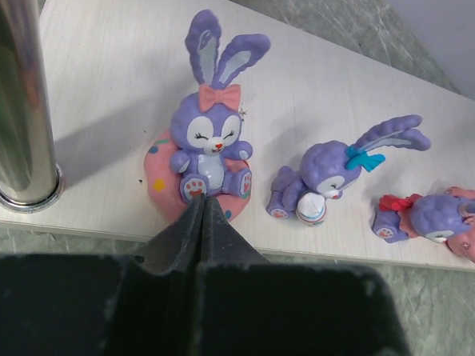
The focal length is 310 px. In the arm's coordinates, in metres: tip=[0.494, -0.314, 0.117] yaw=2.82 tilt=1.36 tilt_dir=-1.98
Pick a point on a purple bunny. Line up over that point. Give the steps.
Purple bunny: pixel (205, 127)
Going straight down, the gripper lands at: (186, 220)
Offset right in the picture: about -0.009 m, ignoring height (the point only appears right of the landing spot because of the viewpoint)
Offset up in the picture: about 0.028 m
Picture right, in the arm's axes = (cos(yaw), sin(yaw)) = (cos(2.82), sin(2.82)) = (-0.949, 0.316)
Picture up, in the arm's axes = (-sin(yaw), cos(yaw)) = (-0.316, -0.949)
Move = offset right * picture right + offset up * picture up = -0.009 * (-0.949, 0.316) + 0.028 * (-0.316, -0.949) = (0.000, -0.029) m
Goal = tip + move = (0.494, -0.314) + (0.000, -0.029) = (0.494, -0.343) m
Length of the move = sqrt(0.000^2 + (-0.029)^2) = 0.029 m
Lined up already (within 0.02 m)? 0.029 >= 0.02, so no
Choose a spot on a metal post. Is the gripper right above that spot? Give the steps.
Metal post: pixel (6, 118)
Going straight down, the gripper lands at: (186, 220)
Offset right in the picture: about -0.075 m
Offset up in the picture: about -0.004 m
Picture right, in the arm's axes = (cos(yaw), sin(yaw)) = (cos(2.82), sin(2.82)) = (-0.949, 0.316)
Picture up, in the arm's axes = (-sin(yaw), cos(yaw)) = (-0.316, -0.949)
Move = offset right * picture right + offset up * picture up = -0.075 * (-0.949, 0.316) + (-0.004) * (-0.316, -0.949) = (0.072, -0.020) m
Goal = tip + move = (0.494, -0.314) + (0.072, -0.020) = (0.566, -0.334) m
Length of the move = sqrt(0.072^2 + (-0.020)^2) = 0.075 m
Lined up (within 0.02 m)? 0.075 >= 0.02, so no
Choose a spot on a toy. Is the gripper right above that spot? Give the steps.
Toy: pixel (441, 218)
Going straight down, the gripper lands at: (186, 220)
Offset right in the picture: about 0.150 m
Offset up in the picture: about 0.008 m
Picture right, in the arm's axes = (cos(yaw), sin(yaw)) = (cos(2.82), sin(2.82)) = (-0.949, 0.316)
Picture up, in the arm's axes = (-sin(yaw), cos(yaw)) = (-0.316, -0.949)
Move = offset right * picture right + offset up * picture up = 0.150 * (-0.949, 0.316) + 0.008 * (-0.316, -0.949) = (-0.145, 0.040) m
Goal = tip + move = (0.494, -0.314) + (-0.145, 0.040) = (0.349, -0.274) m
Length of the move = sqrt((-0.145)^2 + 0.040^2) = 0.150 m
Lined up (within 0.02 m)? 0.150 >= 0.02, so no
